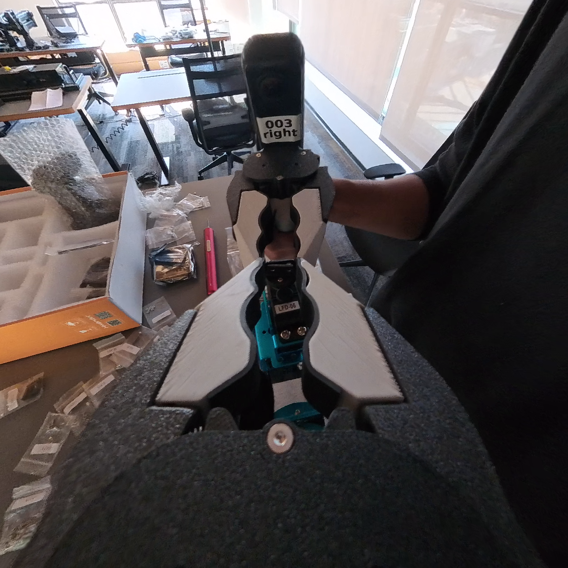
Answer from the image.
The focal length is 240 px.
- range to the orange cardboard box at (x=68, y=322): 0.330 m
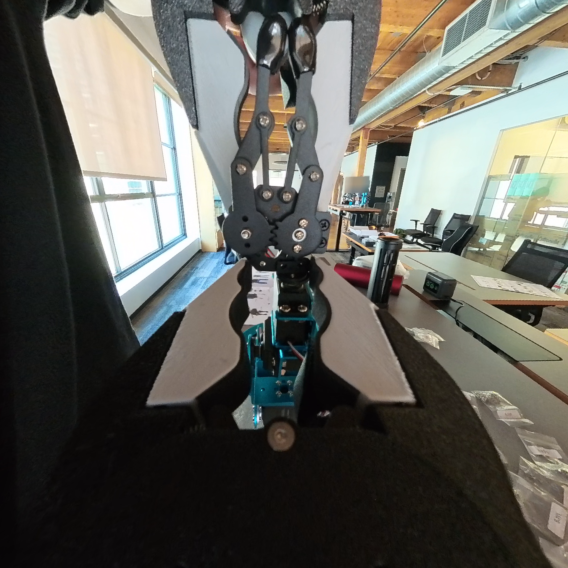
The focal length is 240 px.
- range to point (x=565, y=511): 0.229 m
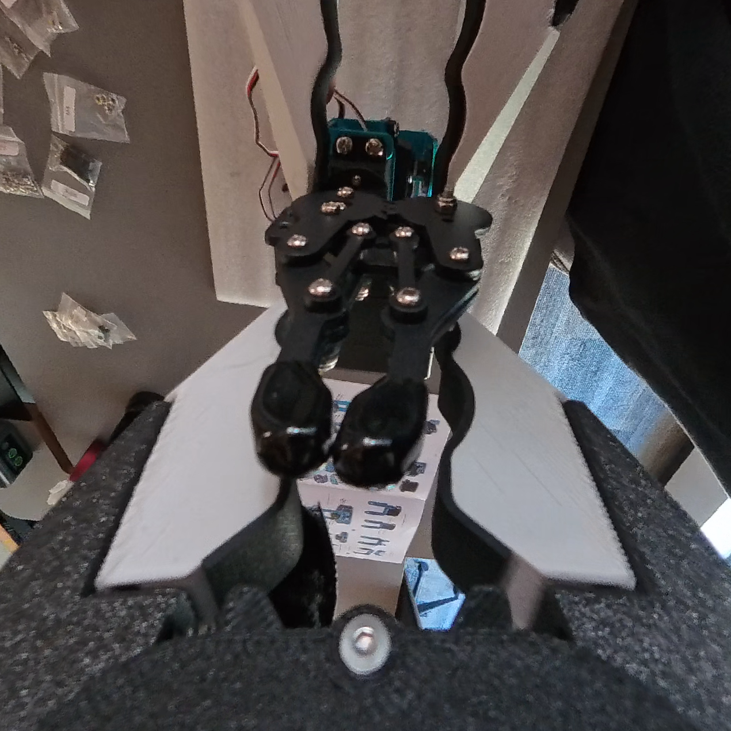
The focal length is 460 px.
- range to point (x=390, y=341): 0.082 m
